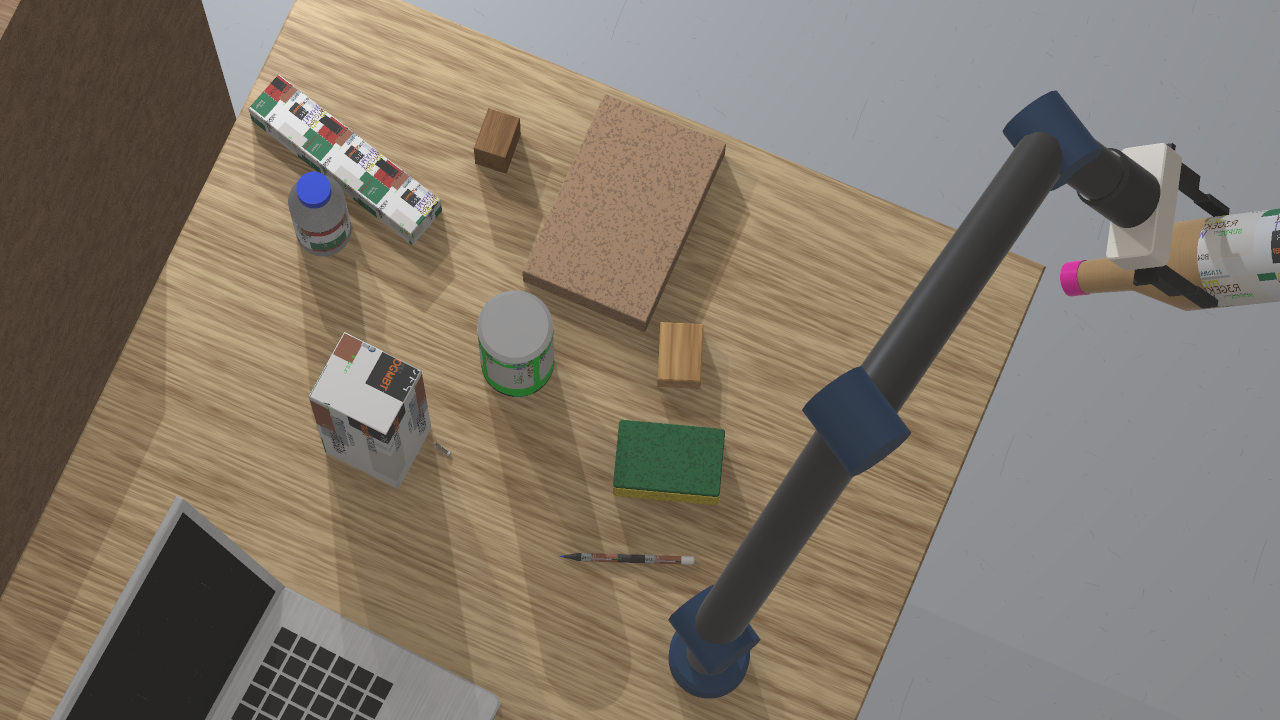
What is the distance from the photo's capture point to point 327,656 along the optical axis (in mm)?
2958

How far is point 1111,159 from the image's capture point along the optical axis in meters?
2.670

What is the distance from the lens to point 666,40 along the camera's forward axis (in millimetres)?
3997

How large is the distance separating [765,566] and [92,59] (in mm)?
903

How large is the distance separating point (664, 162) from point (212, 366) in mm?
448

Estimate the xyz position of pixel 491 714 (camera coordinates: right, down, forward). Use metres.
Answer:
(-0.130, 0.309, 2.948)

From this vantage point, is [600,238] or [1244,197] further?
[1244,197]

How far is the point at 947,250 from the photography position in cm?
252.0

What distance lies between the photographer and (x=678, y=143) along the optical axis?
10.073 ft

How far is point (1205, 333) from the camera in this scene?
3911 mm

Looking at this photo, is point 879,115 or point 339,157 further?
point 879,115

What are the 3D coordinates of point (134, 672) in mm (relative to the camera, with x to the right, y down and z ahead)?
(-422, 261, 2823)

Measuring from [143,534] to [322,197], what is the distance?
0.341 meters

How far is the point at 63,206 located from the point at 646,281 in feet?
1.975

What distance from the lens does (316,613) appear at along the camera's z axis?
2969 mm

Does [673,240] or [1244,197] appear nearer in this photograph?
[673,240]

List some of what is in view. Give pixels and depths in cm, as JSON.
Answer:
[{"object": "box", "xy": [371, 410], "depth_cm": 283.0}, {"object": "sponge", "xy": [668, 462], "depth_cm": 298.3}]

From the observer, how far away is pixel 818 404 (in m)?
2.389
